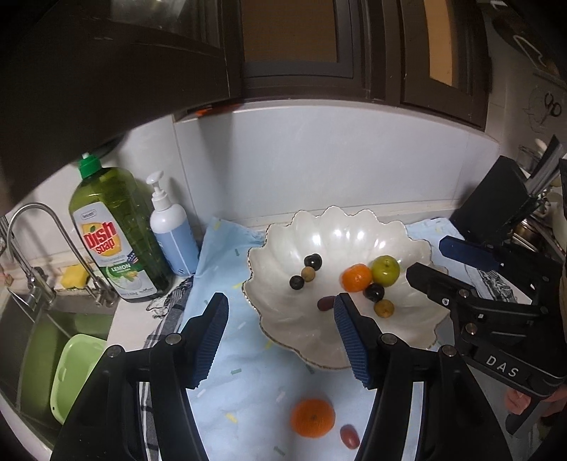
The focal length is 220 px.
Could you estimate how far the spot at column 310, row 320 is from the camera?
277 mm.

what is distance of the spot at column 273, row 283 to the camera
310 mm.

Compute the norm of the vector from the spot at column 310, row 320 to the spot at column 415, row 109.
454 mm.

